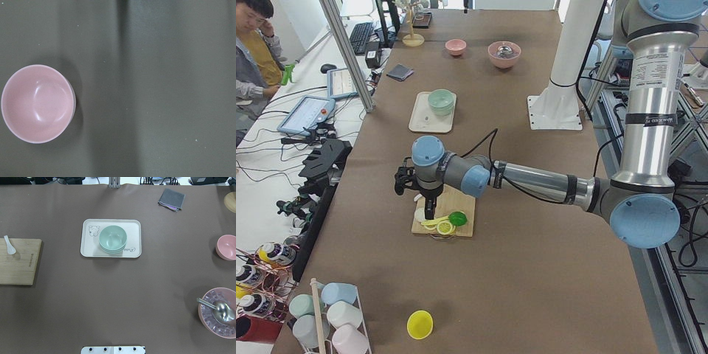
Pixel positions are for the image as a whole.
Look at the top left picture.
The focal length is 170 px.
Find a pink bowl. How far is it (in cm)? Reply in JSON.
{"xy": [37, 103], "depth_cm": 34.6}
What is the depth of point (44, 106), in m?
0.35
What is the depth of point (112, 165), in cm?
33.0
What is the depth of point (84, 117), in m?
0.34
